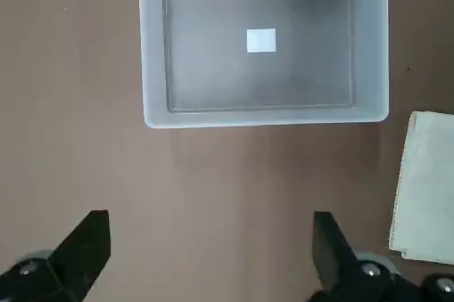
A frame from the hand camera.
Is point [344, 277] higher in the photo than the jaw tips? No
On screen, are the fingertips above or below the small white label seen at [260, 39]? Below
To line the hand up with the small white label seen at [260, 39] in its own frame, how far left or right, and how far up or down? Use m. Right 0.05 m / up 0.10 m
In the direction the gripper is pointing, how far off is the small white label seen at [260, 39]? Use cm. 41 cm
